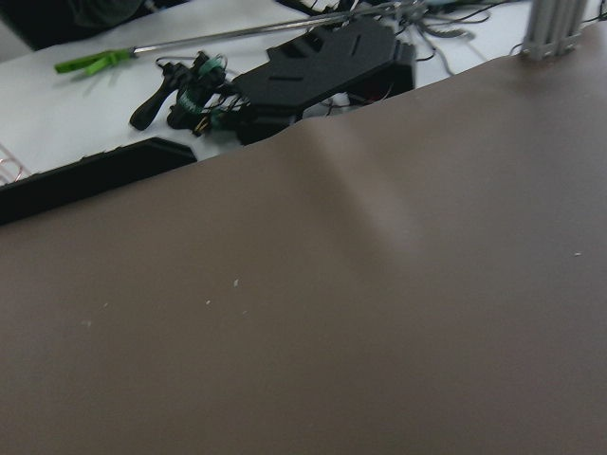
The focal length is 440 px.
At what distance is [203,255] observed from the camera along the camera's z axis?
18.10 inches

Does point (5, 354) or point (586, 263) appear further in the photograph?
point (5, 354)

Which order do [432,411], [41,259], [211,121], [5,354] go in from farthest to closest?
[211,121] → [41,259] → [5,354] → [432,411]

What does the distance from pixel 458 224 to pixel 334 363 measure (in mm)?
182

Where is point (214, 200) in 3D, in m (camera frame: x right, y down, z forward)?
(-0.099, -0.033, 0.491)

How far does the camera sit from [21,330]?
0.45 metres

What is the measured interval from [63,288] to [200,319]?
0.530 ft

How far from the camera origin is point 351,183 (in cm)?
47.4

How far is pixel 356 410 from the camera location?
0.37 m

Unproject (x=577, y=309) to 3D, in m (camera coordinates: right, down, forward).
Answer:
(0.236, 0.069, 0.380)

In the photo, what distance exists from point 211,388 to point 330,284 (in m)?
0.14

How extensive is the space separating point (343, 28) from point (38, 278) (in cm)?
47.9

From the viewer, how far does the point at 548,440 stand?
339 mm

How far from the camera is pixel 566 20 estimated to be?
19.25 inches

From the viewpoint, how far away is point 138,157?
0.51m

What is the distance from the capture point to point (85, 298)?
457mm

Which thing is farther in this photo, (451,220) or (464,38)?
(464,38)

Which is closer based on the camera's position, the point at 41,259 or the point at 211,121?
the point at 41,259

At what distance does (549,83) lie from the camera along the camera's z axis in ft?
1.63

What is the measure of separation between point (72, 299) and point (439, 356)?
368 mm

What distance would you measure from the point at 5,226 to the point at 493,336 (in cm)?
54.1

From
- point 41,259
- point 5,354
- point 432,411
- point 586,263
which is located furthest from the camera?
point 41,259

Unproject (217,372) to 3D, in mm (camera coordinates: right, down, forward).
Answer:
(-79, 129, 401)
